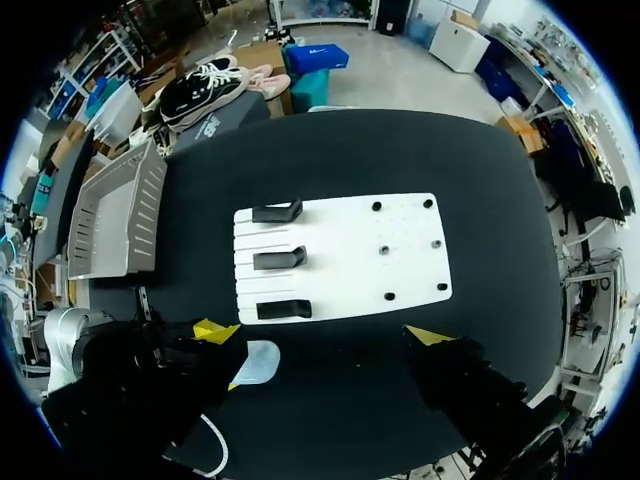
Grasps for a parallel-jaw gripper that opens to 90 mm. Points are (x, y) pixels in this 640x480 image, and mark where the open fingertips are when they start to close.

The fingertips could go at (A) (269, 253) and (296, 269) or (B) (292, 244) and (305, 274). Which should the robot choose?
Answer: B

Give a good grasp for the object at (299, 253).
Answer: [[281, 245], [284, 277]]

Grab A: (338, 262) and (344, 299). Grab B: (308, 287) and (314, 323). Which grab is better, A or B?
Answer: B

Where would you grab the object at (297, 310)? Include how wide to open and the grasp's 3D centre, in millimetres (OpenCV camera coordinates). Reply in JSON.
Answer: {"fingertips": [[284, 291], [288, 324]], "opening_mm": 43, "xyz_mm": [-48, 71, 253]}

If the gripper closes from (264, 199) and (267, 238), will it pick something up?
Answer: Yes

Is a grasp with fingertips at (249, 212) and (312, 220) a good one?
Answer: Yes

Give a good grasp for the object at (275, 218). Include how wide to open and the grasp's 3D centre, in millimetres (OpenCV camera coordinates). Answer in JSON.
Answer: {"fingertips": [[279, 202], [280, 231]], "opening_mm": 42, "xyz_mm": [-59, -46, 271]}

